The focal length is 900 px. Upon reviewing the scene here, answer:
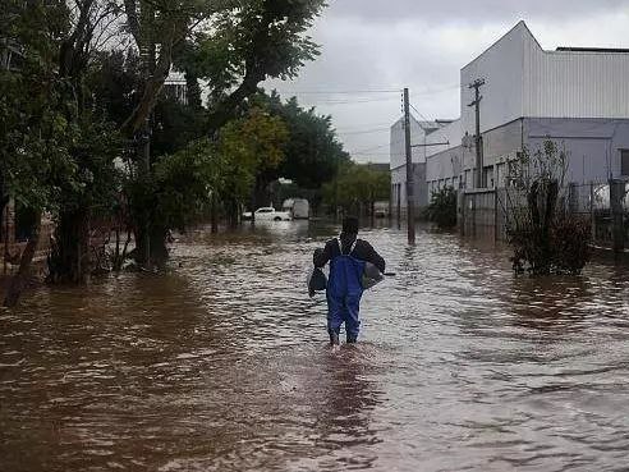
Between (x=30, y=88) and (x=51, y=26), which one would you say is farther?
(x=51, y=26)

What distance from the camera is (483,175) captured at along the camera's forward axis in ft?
167

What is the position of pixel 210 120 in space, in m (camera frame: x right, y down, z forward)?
(-2.81, -3.10, 24.32)

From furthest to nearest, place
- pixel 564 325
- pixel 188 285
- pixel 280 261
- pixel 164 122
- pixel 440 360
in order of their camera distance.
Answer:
pixel 164 122, pixel 280 261, pixel 188 285, pixel 564 325, pixel 440 360

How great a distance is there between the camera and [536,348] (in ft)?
32.2

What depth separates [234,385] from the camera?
7955mm

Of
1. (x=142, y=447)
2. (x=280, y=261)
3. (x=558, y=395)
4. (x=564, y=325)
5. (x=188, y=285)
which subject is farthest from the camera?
(x=280, y=261)

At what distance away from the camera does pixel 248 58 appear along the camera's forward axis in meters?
24.0

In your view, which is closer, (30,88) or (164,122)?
(30,88)

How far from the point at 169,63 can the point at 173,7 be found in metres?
3.96

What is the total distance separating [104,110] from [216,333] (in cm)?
1070

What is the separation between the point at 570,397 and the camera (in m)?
7.40

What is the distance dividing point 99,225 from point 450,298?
27.5ft

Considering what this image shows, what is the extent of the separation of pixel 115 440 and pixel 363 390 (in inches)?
93.7

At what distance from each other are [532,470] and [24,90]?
23.3 ft

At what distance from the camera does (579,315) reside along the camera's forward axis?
1276 cm

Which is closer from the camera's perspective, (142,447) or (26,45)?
(142,447)

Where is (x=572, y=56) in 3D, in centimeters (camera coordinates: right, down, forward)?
(1193, -829, 4185)

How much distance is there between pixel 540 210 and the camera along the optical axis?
60.4 ft

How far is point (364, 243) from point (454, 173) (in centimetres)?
5163

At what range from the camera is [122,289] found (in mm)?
16849

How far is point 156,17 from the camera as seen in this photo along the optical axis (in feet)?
59.6

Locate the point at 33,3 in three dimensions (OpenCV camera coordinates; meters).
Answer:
(-3.24, -2.69, 10.43)
